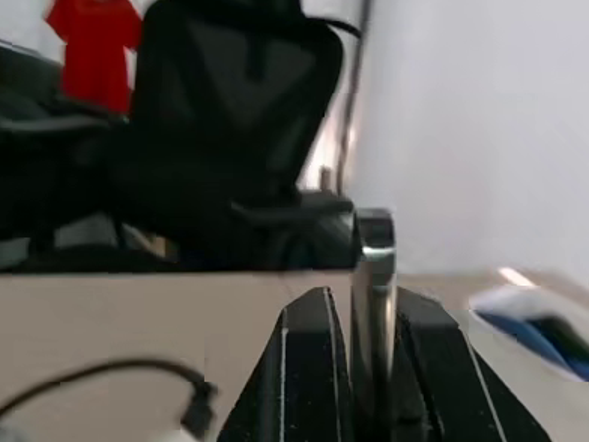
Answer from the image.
<question>Depth order question: does point (490,339) come after point (274,239) going away from the camera?</question>
<answer>No</answer>
<question>Is the separation between point (549,316) and the camera under 0.34 m?</question>
<answer>No</answer>
<question>Report the depth value at point (298,323).</question>
<answer>0.075 m</answer>
<question>hey which is further back, point (490,325) or point (511,430)</question>
<answer>Point (490,325)</answer>
<question>How far is point (490,325) away from point (274,239)?</question>
<answer>0.548 m</answer>
<question>Where along the depth axis is point (505,305), counting from the camera?</question>
<answer>0.502 m</answer>
<question>Determine the distance from point (511,430) to point (490,339).</question>
<answer>0.417 m</answer>
